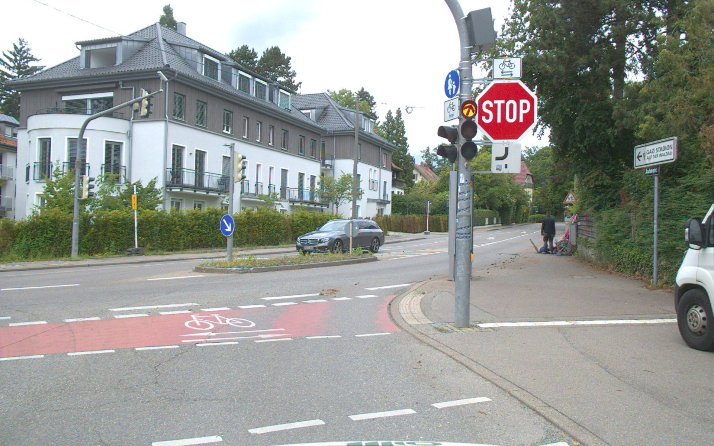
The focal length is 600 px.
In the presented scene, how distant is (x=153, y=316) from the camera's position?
9.36m

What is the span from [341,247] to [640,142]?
12302 mm

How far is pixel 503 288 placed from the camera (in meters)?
13.3

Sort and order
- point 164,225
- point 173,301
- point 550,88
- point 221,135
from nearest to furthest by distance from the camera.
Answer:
point 173,301 → point 550,88 → point 164,225 → point 221,135

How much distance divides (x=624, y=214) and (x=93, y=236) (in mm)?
20992

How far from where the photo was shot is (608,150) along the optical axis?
2166 centimetres

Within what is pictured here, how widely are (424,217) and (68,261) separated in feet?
145

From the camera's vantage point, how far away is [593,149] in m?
19.6

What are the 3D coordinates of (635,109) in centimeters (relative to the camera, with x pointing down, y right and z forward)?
(-279, 724, 1592)

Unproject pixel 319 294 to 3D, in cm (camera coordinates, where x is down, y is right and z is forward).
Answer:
(148, -90, 1239)

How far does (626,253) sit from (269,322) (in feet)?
37.1

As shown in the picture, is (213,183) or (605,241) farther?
(213,183)

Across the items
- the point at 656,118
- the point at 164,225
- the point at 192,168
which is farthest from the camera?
the point at 192,168

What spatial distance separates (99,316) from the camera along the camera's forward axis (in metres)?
9.28

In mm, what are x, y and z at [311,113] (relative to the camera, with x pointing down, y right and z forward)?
(-10372, -5334, 62004)

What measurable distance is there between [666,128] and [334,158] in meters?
46.2

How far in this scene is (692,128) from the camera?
13053 millimetres

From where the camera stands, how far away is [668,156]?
518 inches

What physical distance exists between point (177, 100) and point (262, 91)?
11.3 meters

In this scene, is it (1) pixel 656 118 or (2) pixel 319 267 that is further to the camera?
(2) pixel 319 267

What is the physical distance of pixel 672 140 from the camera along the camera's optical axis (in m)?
13.1

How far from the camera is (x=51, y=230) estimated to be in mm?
24631

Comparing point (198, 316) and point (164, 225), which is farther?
point (164, 225)
